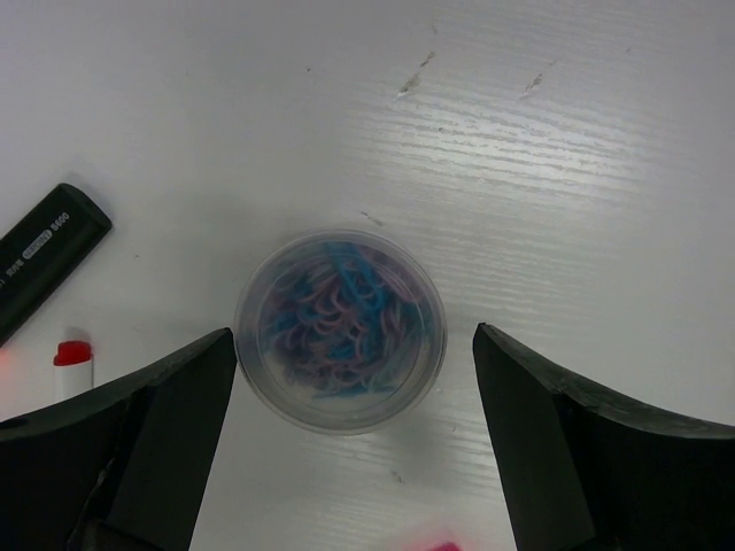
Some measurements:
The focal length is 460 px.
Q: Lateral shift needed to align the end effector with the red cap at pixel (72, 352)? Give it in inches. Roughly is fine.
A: 4 in to the left
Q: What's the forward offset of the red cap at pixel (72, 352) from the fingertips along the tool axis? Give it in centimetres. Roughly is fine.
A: 1 cm
